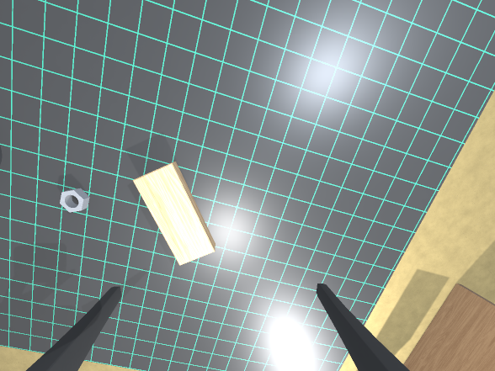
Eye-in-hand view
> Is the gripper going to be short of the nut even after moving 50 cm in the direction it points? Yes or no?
no
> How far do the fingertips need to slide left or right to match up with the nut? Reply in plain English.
It comes to 23.7 cm to the left.
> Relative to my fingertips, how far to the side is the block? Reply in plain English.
I'd say 6.9 cm to the left.
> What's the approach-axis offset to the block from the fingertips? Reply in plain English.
Roughly 23.7 cm ahead of the tips.
